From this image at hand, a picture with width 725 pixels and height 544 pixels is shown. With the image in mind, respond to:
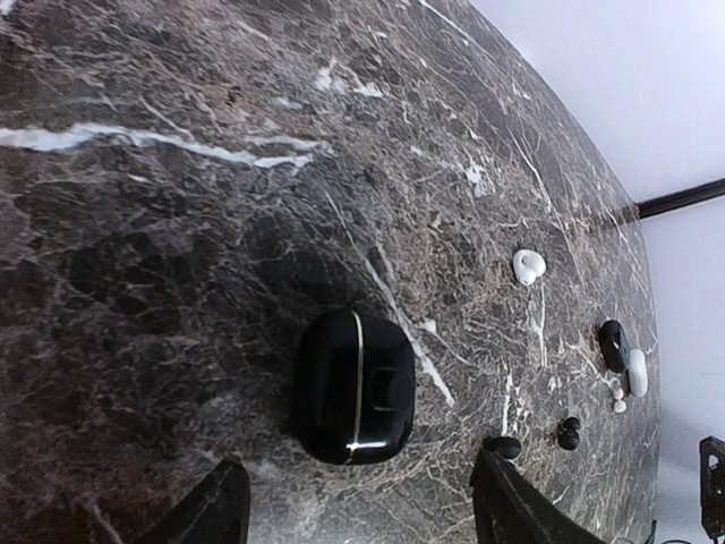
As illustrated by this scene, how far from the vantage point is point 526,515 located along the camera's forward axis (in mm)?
61

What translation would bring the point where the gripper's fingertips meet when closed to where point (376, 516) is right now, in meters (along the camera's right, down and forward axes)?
(0.007, 0.046, 0.046)

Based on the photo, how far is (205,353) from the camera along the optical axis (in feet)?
0.374

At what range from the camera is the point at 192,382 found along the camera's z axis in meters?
0.109

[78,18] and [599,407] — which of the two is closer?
[78,18]

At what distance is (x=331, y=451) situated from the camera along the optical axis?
115 mm

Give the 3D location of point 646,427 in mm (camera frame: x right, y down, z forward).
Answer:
(480, 251, 475)

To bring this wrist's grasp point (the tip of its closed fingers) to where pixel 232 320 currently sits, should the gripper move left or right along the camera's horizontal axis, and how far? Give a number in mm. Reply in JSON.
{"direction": "left", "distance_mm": 41}

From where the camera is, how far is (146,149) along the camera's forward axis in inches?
4.43

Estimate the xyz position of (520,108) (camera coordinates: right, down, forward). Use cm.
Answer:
(16.0, -15.8, 32.6)

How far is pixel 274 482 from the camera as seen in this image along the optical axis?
117 millimetres

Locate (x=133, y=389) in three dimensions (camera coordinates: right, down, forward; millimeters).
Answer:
(-64, 33, 97)

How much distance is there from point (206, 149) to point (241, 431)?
9.7 centimetres

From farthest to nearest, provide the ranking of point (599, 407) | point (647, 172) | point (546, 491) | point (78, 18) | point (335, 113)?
point (647, 172) > point (599, 407) > point (546, 491) > point (335, 113) > point (78, 18)

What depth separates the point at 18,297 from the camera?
0.080 m

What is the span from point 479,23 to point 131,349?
0.409 meters

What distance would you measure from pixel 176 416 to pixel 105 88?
11.1cm

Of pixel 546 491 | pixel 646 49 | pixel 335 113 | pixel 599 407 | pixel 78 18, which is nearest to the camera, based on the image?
pixel 78 18

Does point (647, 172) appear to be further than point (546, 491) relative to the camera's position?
Yes

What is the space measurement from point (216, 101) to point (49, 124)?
2.50 inches

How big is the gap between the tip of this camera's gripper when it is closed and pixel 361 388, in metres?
0.032

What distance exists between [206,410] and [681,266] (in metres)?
0.967

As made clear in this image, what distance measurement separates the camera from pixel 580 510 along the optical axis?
26.7 cm

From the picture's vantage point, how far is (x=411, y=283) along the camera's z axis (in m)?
0.177

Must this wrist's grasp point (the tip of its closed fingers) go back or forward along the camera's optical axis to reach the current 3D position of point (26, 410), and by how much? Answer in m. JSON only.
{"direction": "back", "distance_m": 0.017}

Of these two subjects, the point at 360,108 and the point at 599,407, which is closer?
the point at 360,108

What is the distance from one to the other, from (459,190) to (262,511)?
19.2 centimetres
